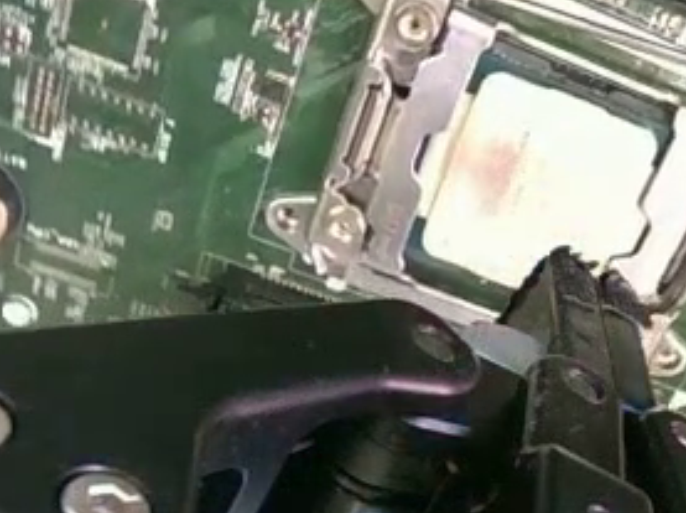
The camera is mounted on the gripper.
What depth does the camera see the surface at column 511, row 35 at? In inches, please. Number only. -> 7.7
What depth does the camera see the surface at column 508, row 462 at? In inches, please. Number only. -> 4.2
What depth does the camera see the surface at column 642, row 90 at? In inches, please. Number only. -> 7.6
